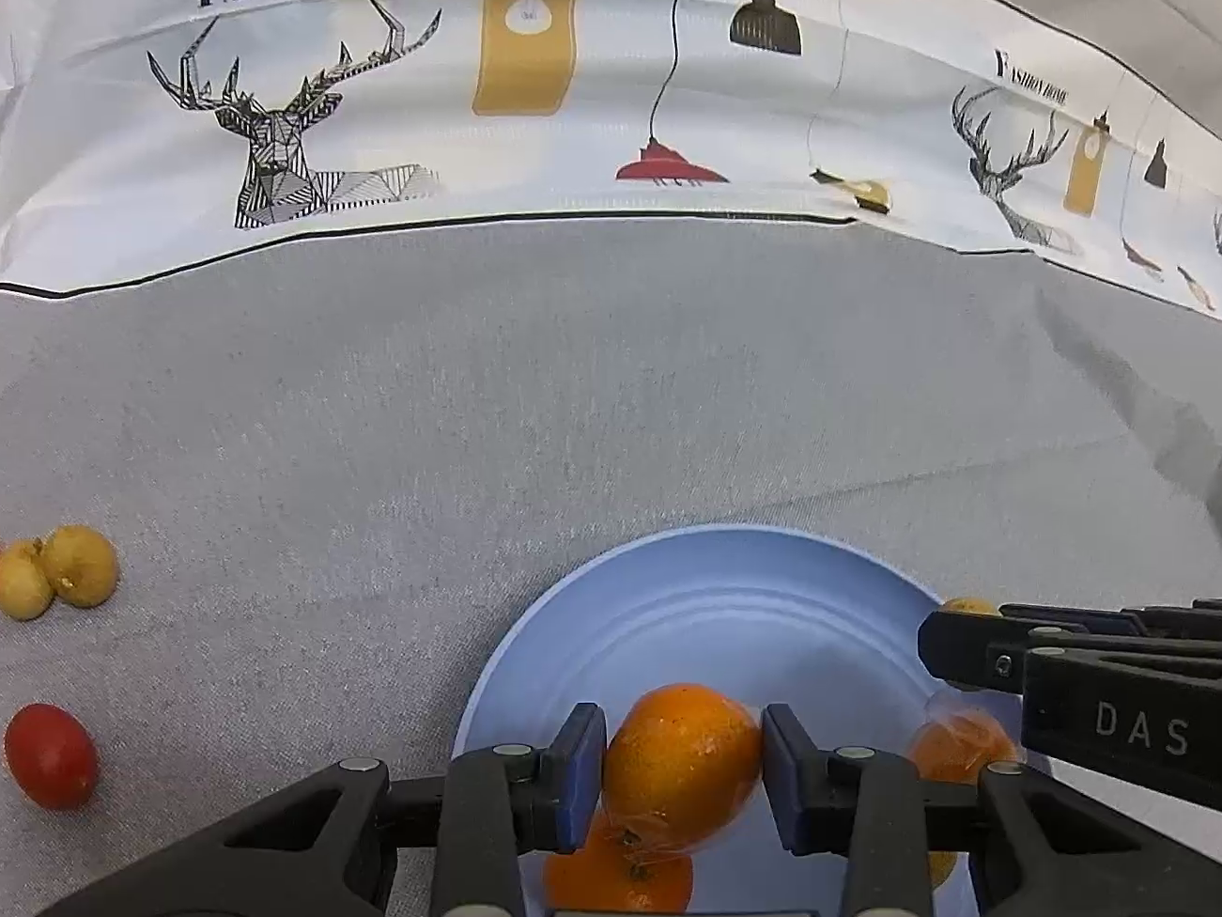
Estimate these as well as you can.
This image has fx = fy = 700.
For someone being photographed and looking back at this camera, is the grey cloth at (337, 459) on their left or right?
right
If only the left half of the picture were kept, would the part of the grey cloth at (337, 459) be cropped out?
no
